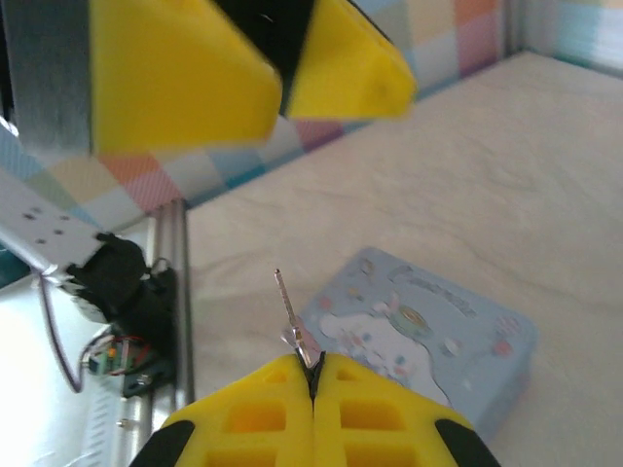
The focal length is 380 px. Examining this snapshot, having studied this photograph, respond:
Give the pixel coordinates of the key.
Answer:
[288,309]

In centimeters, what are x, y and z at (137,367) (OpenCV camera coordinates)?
(-21.0, 16.4, 47.1)

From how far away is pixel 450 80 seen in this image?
77.7cm

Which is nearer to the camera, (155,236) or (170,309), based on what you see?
(170,309)

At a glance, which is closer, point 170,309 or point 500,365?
point 500,365

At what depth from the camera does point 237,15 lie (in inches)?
6.14

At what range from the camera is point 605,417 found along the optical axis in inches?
11.26

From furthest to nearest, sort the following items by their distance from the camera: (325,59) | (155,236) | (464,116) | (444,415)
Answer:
(155,236) > (464,116) > (325,59) > (444,415)

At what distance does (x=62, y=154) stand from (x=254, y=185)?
2.040ft

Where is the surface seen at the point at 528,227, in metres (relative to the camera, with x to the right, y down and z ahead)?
(0.251, -0.009, 0.431)

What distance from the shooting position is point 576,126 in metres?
0.518

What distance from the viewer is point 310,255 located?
20.56 inches

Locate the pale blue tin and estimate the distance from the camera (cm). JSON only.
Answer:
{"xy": [438, 332], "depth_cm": 29.9}

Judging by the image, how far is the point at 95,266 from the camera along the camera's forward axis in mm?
417

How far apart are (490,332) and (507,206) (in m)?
0.232

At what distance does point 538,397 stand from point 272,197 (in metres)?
0.470

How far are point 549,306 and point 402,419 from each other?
36.6cm

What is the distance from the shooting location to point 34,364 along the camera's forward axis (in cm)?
55.8

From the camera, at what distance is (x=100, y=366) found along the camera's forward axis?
502 millimetres
